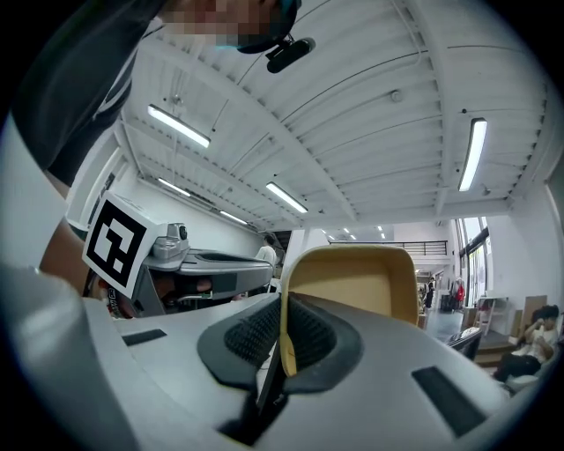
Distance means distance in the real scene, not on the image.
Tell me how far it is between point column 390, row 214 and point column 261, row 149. 3.66m
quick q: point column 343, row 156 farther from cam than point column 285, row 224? no
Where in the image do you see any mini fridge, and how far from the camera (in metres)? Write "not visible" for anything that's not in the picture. not visible
